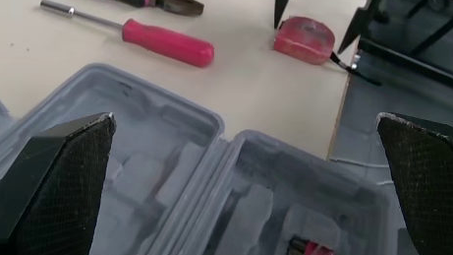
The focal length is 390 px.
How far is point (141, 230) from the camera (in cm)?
22.8
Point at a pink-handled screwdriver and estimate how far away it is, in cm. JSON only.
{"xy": [188, 49], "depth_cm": 35.3}
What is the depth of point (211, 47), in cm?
35.7
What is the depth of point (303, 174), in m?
0.275
